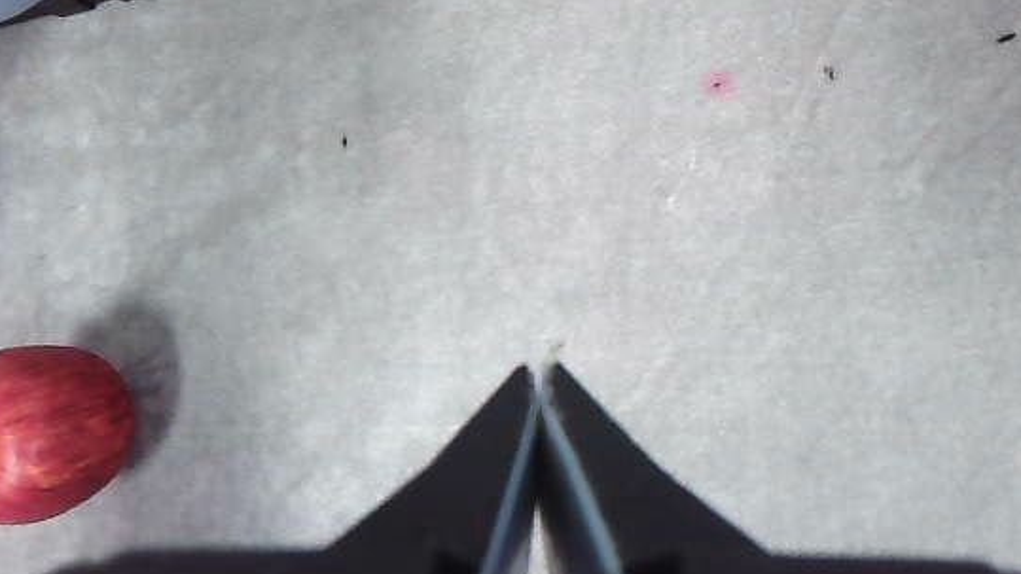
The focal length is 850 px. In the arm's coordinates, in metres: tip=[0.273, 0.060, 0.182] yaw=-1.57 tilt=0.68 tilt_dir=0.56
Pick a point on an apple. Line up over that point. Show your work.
Apple: pixel (29, 430)
Where the gripper would land: (738, 387)
Offset right in the picture: about -0.267 m
Offset up in the picture: about -0.020 m
Picture right, in the arm's axes = (cos(yaw), sin(yaw)) = (cos(-1.57), sin(-1.57)) = (0.001, -1.000)
Picture up, in the arm's axes = (-sin(yaw), cos(yaw)) = (1.000, 0.001)
Move = offset right * picture right + offset up * picture up = -0.267 * (0.001, -1.000) + (-0.020) * (1.000, 0.001) = (-0.020, 0.267) m
Goal = tip + move = (0.273, 0.060) + (-0.020, 0.267) = (0.253, 0.327) m
Length of the move = sqrt((-0.020)^2 + 0.267^2) = 0.268 m
Already lined up (within 0.02 m)? 0.268 >= 0.02, so no
